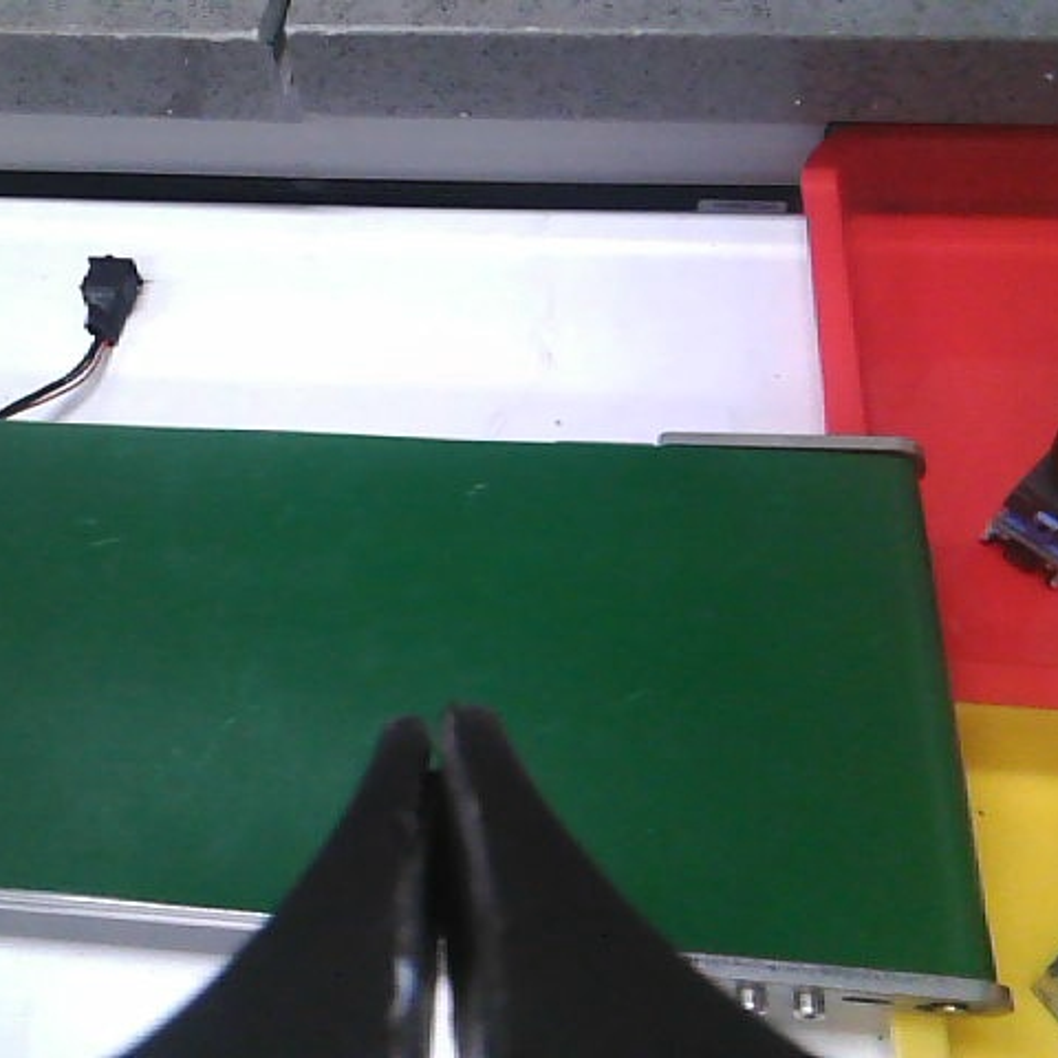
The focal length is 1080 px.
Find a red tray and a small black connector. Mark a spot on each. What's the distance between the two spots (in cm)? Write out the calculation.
Red tray: pixel (977, 252), depth: about 44.8 cm
Small black connector: pixel (111, 287), depth: about 46.8 cm
Gap across the image: about 36.1 cm
Depth gap = 46.8 - 44.8 = 2.0 cm
Straight-line distance = sqrt(gap across the image^2 + depth gap^2) = sqrt(36.1^2 + 2.0^2) = 36.2 cm
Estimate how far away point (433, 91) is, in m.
0.432
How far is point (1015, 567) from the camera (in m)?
0.373
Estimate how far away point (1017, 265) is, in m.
0.442
